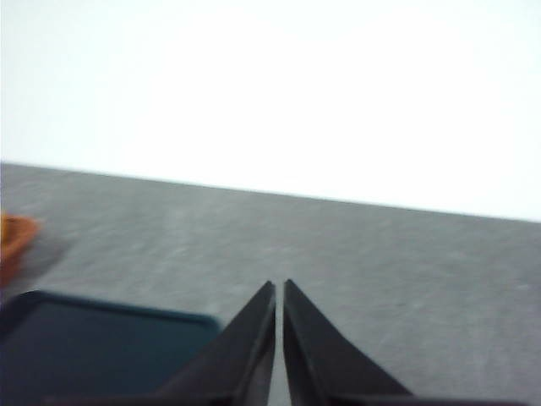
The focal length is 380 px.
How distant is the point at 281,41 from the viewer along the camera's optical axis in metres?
0.649

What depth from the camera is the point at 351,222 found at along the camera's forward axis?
70.3 cm

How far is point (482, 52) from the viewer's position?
619mm

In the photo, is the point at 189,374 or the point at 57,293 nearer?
the point at 189,374

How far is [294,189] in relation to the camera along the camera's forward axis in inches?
30.37

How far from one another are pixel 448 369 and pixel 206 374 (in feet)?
1.452

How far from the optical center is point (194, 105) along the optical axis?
2.361 ft

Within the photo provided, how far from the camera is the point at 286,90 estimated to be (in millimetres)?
686

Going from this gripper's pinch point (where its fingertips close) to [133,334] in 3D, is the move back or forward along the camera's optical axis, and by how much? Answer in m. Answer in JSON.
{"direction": "forward", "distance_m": 0.322}

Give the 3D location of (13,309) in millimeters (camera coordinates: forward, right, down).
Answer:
(465, -322, 132)

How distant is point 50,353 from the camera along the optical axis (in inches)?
16.34

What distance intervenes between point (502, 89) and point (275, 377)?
0.582 m

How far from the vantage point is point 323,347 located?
0.081 metres

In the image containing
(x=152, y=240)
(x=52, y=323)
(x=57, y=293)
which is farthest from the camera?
(x=152, y=240)

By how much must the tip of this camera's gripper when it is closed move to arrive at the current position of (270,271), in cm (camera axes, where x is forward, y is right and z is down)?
(43.9, -1.0, 7.4)

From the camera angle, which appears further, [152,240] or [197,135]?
[197,135]

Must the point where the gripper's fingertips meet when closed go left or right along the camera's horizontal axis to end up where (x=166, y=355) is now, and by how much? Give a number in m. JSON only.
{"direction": "left", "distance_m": 0.123}

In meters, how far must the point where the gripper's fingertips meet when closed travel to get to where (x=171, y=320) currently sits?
0.384

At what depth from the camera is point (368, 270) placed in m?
0.580

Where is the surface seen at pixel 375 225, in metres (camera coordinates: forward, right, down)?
(0.698, 0.180, 0.043)

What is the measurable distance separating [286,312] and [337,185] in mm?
669

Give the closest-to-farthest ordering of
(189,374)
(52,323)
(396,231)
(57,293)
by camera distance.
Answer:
(189,374) → (52,323) → (57,293) → (396,231)

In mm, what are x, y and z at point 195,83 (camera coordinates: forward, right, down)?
(700, -149, -217)

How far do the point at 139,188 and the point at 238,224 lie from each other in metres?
0.239

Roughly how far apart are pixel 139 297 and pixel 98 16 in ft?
1.632

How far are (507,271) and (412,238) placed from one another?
5.81 inches

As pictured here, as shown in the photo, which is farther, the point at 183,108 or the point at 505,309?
the point at 183,108
